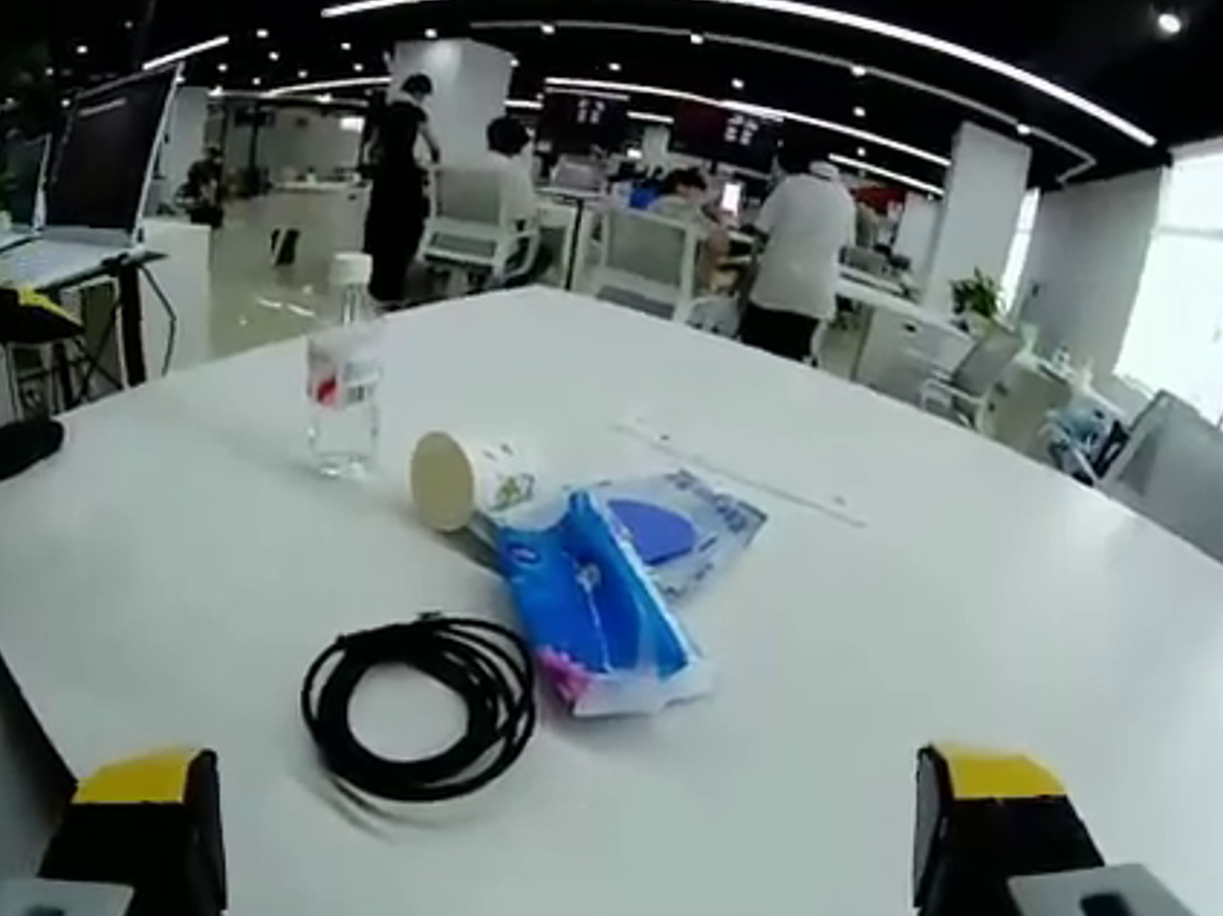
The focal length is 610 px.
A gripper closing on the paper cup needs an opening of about 55 mm.
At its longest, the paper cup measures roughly 94 mm.
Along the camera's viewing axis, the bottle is 425 mm out.
